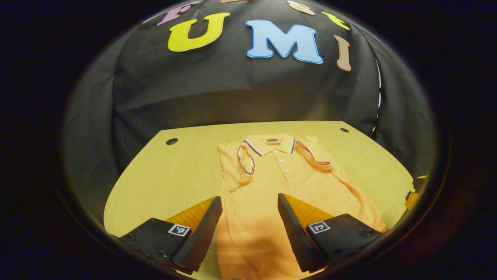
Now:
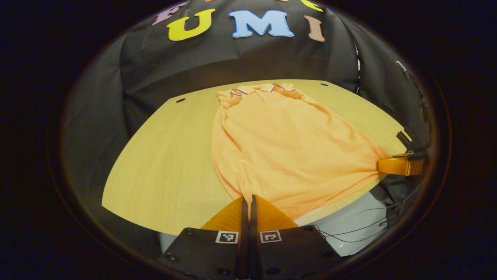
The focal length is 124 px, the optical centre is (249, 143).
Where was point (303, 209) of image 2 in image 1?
out of view
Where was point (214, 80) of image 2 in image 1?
[216, 114]
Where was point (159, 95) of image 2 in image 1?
[150, 121]
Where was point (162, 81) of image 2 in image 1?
[154, 104]
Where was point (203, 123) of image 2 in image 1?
hidden
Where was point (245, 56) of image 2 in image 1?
[259, 87]
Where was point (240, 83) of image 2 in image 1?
[248, 123]
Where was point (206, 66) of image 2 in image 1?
[207, 94]
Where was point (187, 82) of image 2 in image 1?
[183, 112]
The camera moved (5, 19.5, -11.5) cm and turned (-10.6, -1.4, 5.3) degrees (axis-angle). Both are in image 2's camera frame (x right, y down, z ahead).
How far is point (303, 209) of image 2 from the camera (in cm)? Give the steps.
Same point in image 1: out of view, so can't triangulate
Estimated depth: about 12.7 cm
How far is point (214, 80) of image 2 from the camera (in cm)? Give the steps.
Same point in image 1: (216, 114)
Lens distortion: too large to triangulate
Estimated depth: about 65.9 cm
